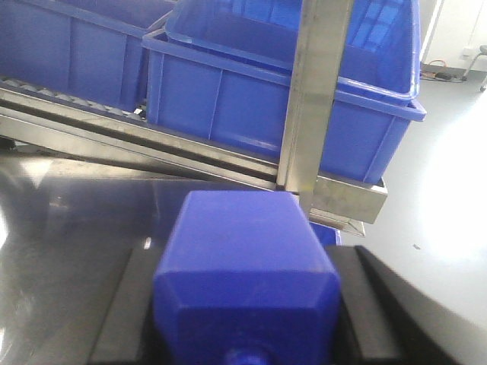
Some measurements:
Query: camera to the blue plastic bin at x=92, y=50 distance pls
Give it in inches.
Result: about 26.6 in
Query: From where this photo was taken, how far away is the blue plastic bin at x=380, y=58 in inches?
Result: about 31.6 in
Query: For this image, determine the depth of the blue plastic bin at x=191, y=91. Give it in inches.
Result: about 24.8 in
